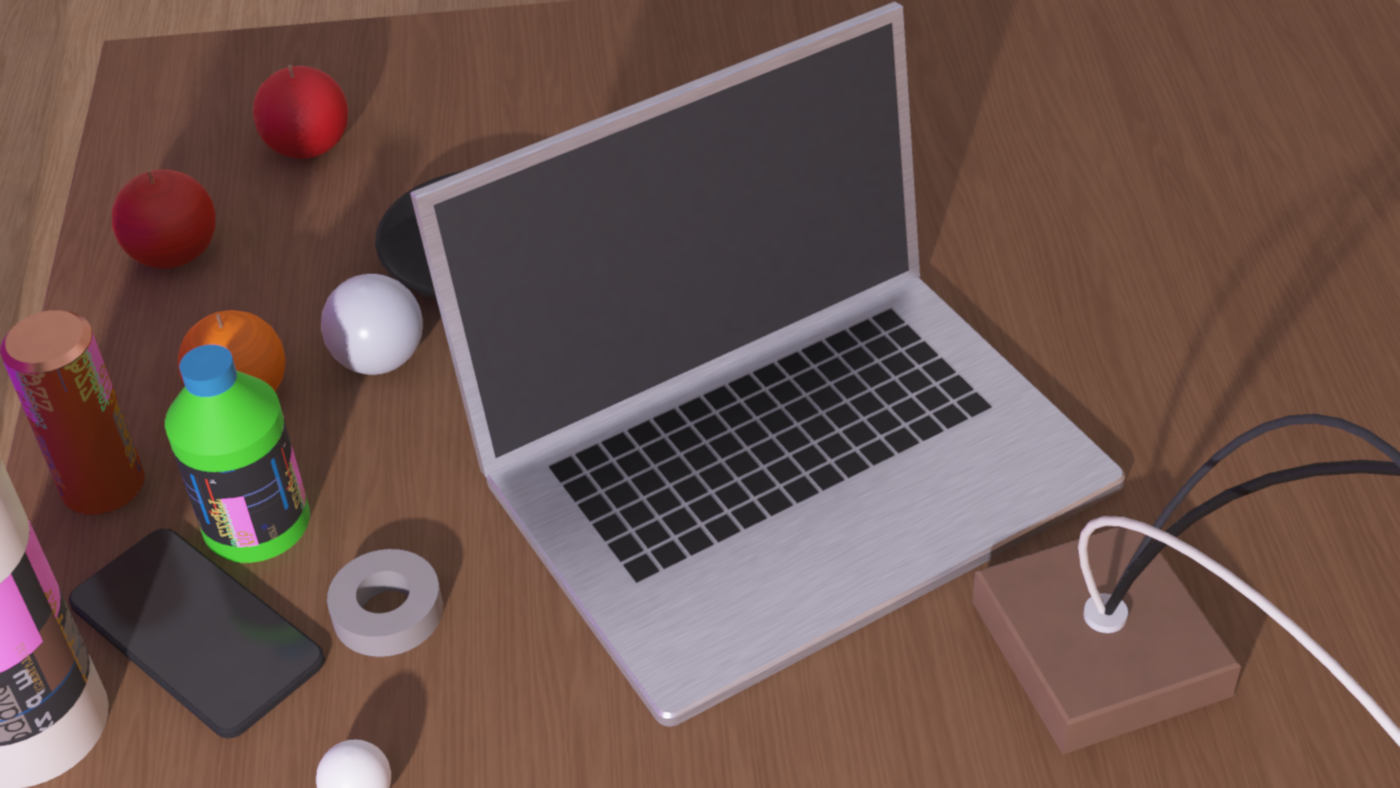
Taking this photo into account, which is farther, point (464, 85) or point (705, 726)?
point (464, 85)

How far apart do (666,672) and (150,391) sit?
0.431 meters

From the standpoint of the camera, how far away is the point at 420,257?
52.76 inches

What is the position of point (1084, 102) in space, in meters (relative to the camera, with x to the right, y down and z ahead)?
(0.295, -0.224, 1.446)

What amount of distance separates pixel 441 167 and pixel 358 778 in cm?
56.4

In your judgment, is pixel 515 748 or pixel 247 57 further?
pixel 247 57

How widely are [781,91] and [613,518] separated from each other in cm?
28.2

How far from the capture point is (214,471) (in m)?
1.096

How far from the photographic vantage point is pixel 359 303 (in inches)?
48.09

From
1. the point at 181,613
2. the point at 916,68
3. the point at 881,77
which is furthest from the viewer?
the point at 916,68

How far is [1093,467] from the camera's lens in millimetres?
1166

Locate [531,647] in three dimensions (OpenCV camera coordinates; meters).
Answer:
(-0.099, 0.148, 1.101)

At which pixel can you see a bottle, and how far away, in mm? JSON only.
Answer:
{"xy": [236, 459], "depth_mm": 1092}

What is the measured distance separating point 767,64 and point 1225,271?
0.380m

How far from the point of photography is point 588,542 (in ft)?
3.739

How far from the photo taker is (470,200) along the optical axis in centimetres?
107.8

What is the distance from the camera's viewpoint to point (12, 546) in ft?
3.118

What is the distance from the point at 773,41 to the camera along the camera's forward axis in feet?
4.983
